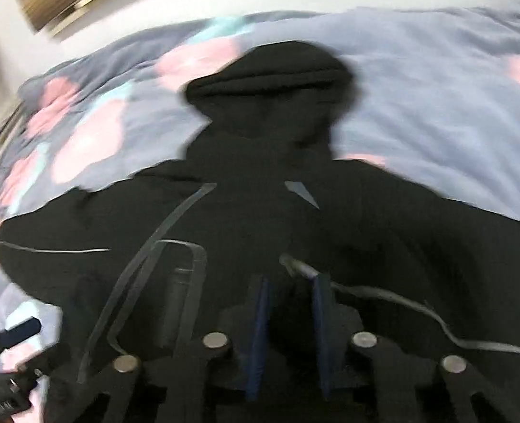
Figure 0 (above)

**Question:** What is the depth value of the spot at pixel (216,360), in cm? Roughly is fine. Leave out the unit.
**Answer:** 7

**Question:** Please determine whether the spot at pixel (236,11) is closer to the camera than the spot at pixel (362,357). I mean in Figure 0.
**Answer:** no

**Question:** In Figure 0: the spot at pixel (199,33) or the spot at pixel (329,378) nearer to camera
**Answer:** spot at pixel (329,378)

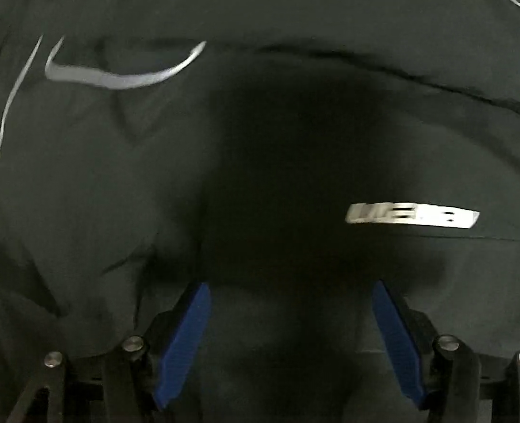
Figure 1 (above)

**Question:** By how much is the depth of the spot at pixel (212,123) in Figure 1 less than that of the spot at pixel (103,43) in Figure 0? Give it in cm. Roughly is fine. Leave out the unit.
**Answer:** 58

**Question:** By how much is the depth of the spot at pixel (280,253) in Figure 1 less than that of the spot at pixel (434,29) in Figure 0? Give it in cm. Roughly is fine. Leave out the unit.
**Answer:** 34

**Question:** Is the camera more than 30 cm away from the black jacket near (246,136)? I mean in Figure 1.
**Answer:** no

